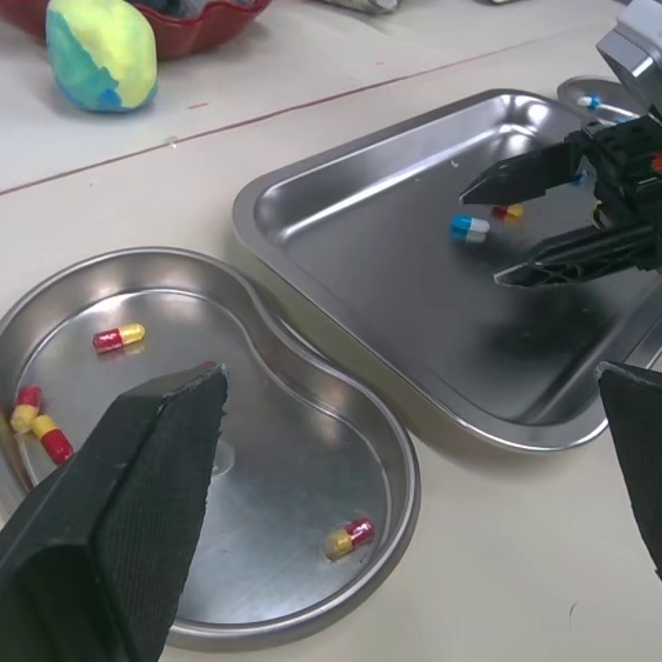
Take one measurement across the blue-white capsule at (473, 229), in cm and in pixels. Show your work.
Actual size ≈ 2.2 cm
Endpoints: (451, 225), (487, 233)
Apparent size = √((487 − 451)² + (233 − 225)²) = 37 px
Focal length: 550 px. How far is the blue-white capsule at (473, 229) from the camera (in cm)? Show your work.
Depth = focal length × actual size ÷ apparent size = 550 × 2.2 ÷ 37 = 32.7 cm
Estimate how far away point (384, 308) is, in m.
0.27
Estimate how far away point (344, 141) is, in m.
0.37
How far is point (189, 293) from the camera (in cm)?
24.8
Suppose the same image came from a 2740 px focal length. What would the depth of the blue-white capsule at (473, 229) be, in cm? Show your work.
Depth = focal length × actual size ÷ apparent size = 2740 × 2.2 ÷ 37 = 162.9 cm
